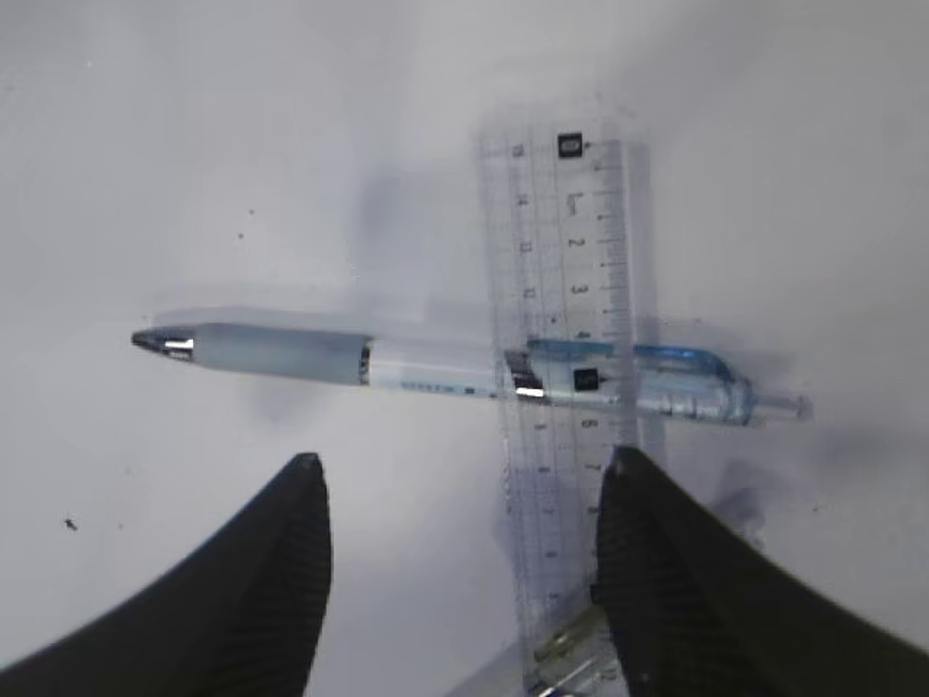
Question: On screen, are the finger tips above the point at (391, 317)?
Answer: No.

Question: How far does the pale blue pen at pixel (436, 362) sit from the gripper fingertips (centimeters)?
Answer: It measures 4.3cm.

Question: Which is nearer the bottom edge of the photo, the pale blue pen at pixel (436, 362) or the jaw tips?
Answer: The jaw tips are nearer the bottom of the photo than the pale blue pen at pixel (436, 362).

